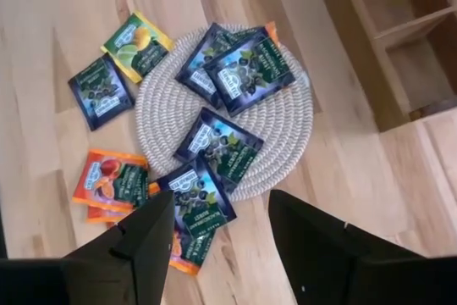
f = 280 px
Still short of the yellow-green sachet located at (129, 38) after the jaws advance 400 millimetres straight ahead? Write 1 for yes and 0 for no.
0
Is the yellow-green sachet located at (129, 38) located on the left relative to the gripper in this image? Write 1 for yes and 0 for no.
1
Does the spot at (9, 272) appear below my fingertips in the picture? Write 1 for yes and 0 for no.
1
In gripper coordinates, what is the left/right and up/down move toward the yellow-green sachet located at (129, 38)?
96 millimetres left, 69 millimetres up
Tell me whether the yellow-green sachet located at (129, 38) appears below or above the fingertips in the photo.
above
